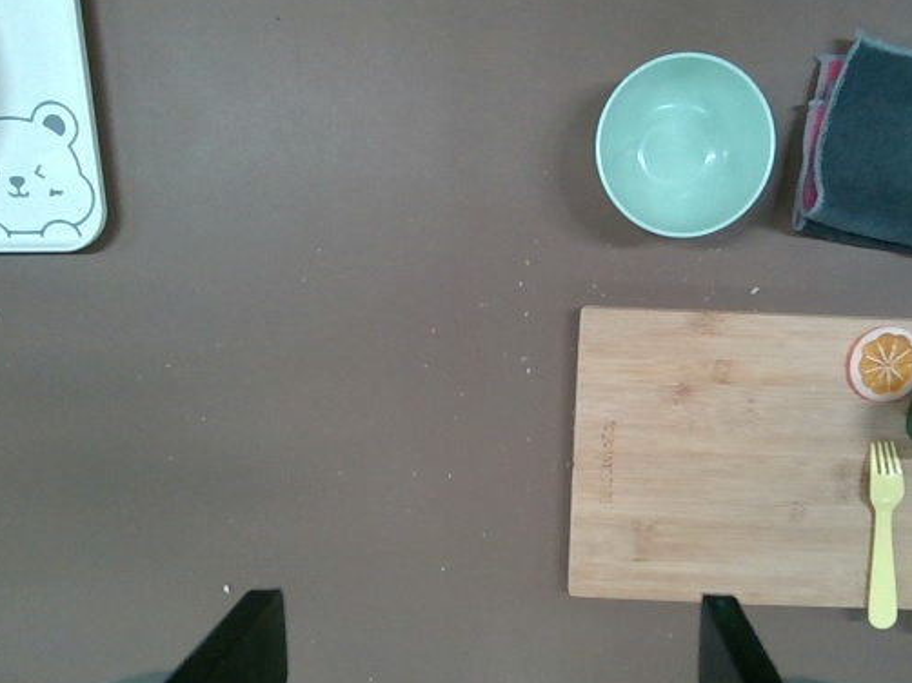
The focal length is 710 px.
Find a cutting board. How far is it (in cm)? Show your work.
Pixel: (725, 429)
Endpoints: (784, 603), (796, 317)
Span in pixels = √((796 − 784)² + (603 − 317)²) = 286 px
Physical span ≈ 23.4 cm
Depth = focal length × physical span ÷ span in pixels = 710 × 23.4 ÷ 286 = 58.1 cm
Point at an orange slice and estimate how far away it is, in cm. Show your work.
Pixel: (887, 360)
Endpoints: (886, 327), (886, 400)
Span in pixels = 400 − 327 = 73 px
Physical span ≈ 5.5 cm
Depth = focal length × physical span ÷ span in pixels = 710 × 5.5 ÷ 73 = 53.5 cm
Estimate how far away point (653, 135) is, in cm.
49.9
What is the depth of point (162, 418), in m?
0.568
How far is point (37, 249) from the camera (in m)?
0.541
